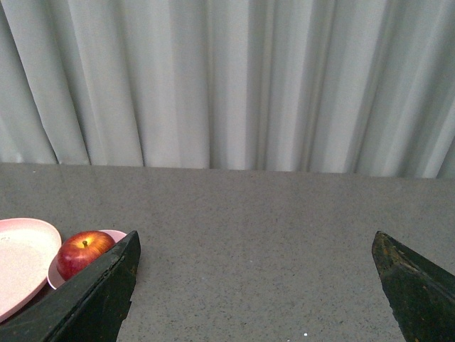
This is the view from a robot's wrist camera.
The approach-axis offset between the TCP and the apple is 20.6 cm.
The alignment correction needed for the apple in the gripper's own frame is 20.4 cm left and 20.6 cm down.
